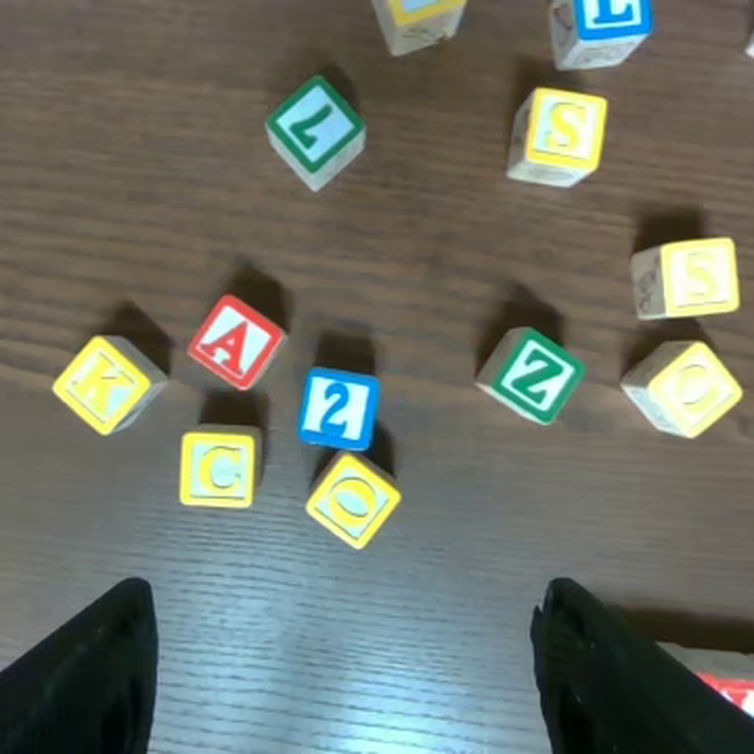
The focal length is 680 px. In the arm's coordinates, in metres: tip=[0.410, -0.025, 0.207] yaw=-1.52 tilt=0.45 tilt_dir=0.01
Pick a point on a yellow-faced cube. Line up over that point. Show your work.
Yellow-faced cube: at (357, 499)
Going straight down, the gripper lands at: (328, 448)
Gap right in the image ≈ 0.012 m
Gap up in the image ≈ -0.018 m
Image right, in the arm's axes = (cos(yaw), sin(yaw)) = (cos(-1.52), sin(-1.52)) = (0.051, -0.999)
Image up, in the arm's axes = (-sin(yaw), cos(yaw)) = (0.999, 0.051)
Move = gap right * image right + gap up * image up = 0.012 * (0.051, -0.999) + (-0.018) * (0.999, 0.051) = (-0.017, -0.013) m
Target = tip + move = (0.410, -0.025) + (-0.017, -0.013) = (0.393, -0.038) m
Distance to move = sqrt((-0.017)^2 + (-0.013)^2) = 0.021 m
Lined up before the move (within 0.02 m)? 0.021 >= 0.02, so no
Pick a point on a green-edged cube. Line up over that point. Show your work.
Green-edged cube: at (533, 373)
Going straight down, the gripper lands at: (328, 448)
Gap right in the image ≈ 0.083 m
Gap up in the image ≈ 0.035 m
Image right, in the arm's axes = (cos(yaw), sin(yaw)) = (cos(-1.52), sin(-1.52)) = (0.051, -0.999)
Image up, in the arm's axes = (-sin(yaw), cos(yaw)) = (0.999, 0.051)
Move = gap right * image right + gap up * image up = 0.083 * (0.051, -0.999) + 0.035 * (0.999, 0.051) = (0.039, -0.081) m
Target = tip + move = (0.410, -0.025) + (0.039, -0.081) = (0.449, -0.106) m
Distance to move = sqrt(0.039^2 + (-0.081)^2) = 0.090 m
Lined up before the move (within 0.02 m)? 0.090 >= 0.02, so no
